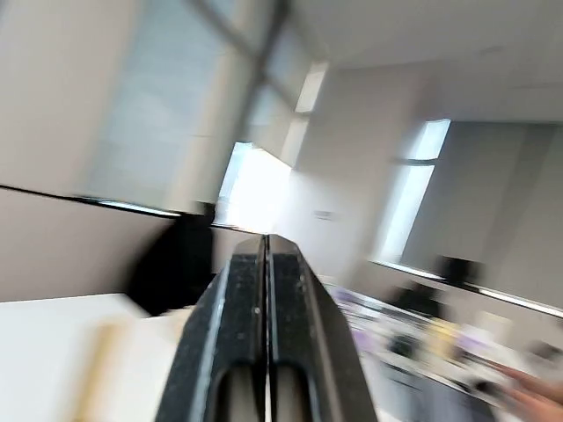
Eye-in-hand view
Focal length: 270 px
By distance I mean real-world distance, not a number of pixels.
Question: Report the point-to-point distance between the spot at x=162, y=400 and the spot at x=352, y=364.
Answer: 3.8cm

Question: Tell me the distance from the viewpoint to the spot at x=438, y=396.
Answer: 74.5cm

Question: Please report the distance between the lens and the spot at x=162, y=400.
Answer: 5.1cm

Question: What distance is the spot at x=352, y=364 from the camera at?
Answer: 5.7cm

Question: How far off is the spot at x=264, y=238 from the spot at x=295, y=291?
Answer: 2.7cm

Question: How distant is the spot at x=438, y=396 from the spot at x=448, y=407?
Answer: 4.3cm

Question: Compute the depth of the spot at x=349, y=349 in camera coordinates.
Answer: 5.9cm

